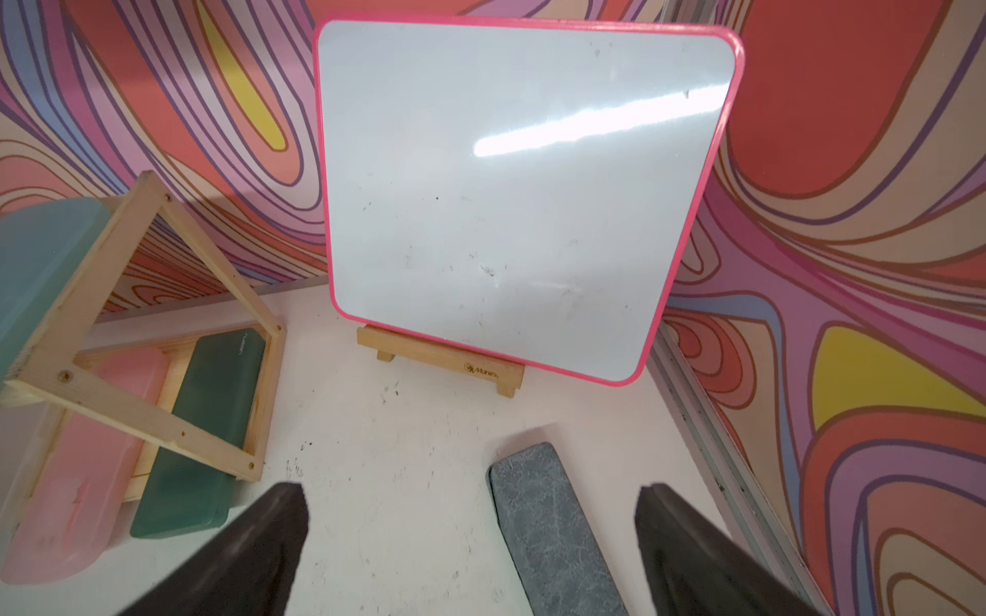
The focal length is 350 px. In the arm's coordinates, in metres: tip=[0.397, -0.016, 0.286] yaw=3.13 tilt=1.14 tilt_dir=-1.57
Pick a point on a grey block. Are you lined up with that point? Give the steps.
Grey block: pixel (560, 563)
Where the gripper would land, going straight down: (487, 573)
Gap right in the image ≈ 0.060 m
Gap up in the image ≈ 0.005 m
Image right, in the arm's axes = (cos(yaw), sin(yaw)) = (cos(3.13), sin(3.13)) = (-1.000, 0.012)
Image up, in the arm's axes = (-sin(yaw), cos(yaw)) = (-0.012, -1.000)
Move = gap right × image right + gap up × image up = 0.060 × (-1.000, 0.012) + 0.005 × (-0.012, -1.000) = (-0.060, -0.004) m
New position = tip + move = (0.397, -0.016) + (-0.060, -0.004) = (0.337, -0.020) m
Distance to move = √((-0.060)² + (-0.004)²) = 0.060 m
Lined up (within 0.02 m)? 0.060 ≥ 0.02, so no
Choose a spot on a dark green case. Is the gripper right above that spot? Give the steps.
Dark green case: pixel (186, 499)
Where the gripper would land, going straight down: (487, 573)
Gap right in the image ≈ -0.272 m
Gap up in the image ≈ 0.047 m
Image right, in the arm's axes = (cos(yaw), sin(yaw)) = (cos(3.13), sin(3.13)) = (-1.000, 0.012)
Image up, in the arm's axes = (-sin(yaw), cos(yaw)) = (-0.012, -1.000)
Move = gap right × image right + gap up × image up = -0.272 × (-1.000, 0.012) + 0.047 × (-0.012, -1.000) = (0.271, -0.050) m
New position = tip + move = (0.397, -0.016) + (0.271, -0.050) = (0.668, -0.066) m
Distance to move = √(0.271² + (-0.050)²) = 0.276 m
Lined up (within 0.02 m)? 0.276 ≥ 0.02, so no
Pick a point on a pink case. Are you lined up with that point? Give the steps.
Pink case: pixel (70, 516)
Where the gripper would land, going straight down: (487, 573)
Gap right in the image ≈ -0.379 m
Gap up in the image ≈ 0.035 m
Image right, in the arm's axes = (cos(yaw), sin(yaw)) = (cos(3.13), sin(3.13)) = (-1.000, 0.012)
Image up, in the arm's axes = (-sin(yaw), cos(yaw)) = (-0.012, -1.000)
Move = gap right × image right + gap up × image up = -0.379 × (-1.000, 0.012) + 0.035 × (-0.012, -1.000) = (0.379, -0.040) m
New position = tip + move = (0.397, -0.016) + (0.379, -0.040) = (0.776, -0.056) m
Distance to move = √(0.379² + (-0.040)²) = 0.381 m
Lined up (within 0.02 m)? 0.381 ≥ 0.02, so no
